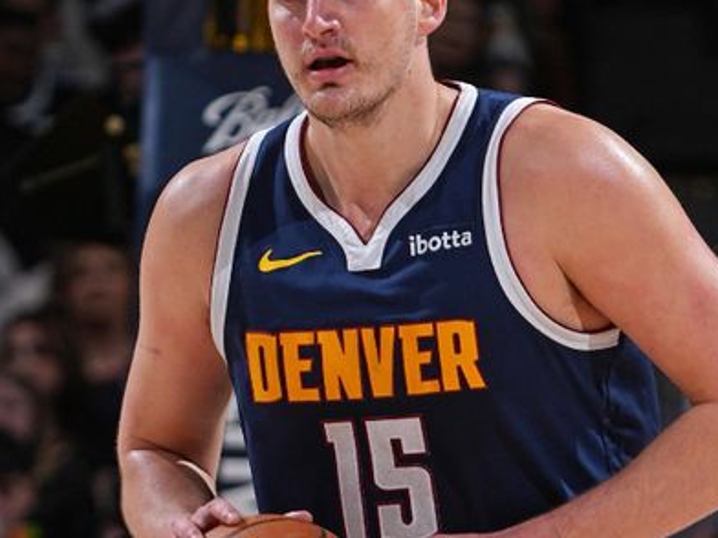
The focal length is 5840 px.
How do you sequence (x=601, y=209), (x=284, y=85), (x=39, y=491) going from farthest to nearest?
(x=39, y=491) → (x=284, y=85) → (x=601, y=209)

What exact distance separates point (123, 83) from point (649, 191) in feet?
20.3

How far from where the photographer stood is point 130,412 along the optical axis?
31.4ft

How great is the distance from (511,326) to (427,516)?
1.06ft

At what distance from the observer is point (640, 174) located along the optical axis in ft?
28.9

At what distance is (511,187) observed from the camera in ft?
29.3

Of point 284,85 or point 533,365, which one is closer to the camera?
point 533,365

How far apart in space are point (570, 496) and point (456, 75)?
10086mm

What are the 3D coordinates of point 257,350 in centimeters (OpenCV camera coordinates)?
(-16, 13, 907)

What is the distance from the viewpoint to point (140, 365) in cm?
955

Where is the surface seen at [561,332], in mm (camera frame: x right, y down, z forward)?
(308, 96, 8881)

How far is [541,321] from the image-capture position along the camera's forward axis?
8858 mm

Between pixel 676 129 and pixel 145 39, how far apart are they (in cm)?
1067

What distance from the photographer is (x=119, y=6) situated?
22.6m

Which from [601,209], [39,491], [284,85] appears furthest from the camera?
[39,491]

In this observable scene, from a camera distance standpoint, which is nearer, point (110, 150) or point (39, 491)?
point (110, 150)

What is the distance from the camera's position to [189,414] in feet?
31.3

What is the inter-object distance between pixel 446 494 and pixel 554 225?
45 cm

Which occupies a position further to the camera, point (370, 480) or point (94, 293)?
point (94, 293)

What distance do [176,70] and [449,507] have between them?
4.50m

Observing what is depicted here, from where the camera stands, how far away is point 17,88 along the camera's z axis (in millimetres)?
21981

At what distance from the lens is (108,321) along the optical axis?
1944 centimetres

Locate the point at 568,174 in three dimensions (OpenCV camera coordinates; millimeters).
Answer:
(317, -143, 8824)
